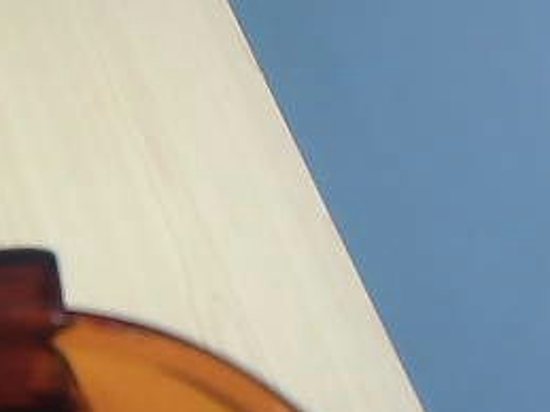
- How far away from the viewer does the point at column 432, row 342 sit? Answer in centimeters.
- Somewhere near 153.3 centimeters.
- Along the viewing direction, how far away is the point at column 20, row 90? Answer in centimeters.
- It's roughly 54.3 centimeters from the lens.
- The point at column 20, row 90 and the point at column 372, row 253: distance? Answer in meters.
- approx 1.139 meters
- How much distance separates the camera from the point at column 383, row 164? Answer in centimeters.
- Estimated at 165.4 centimeters.
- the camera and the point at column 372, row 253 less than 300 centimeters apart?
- Yes
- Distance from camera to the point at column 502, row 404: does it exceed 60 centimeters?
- Yes
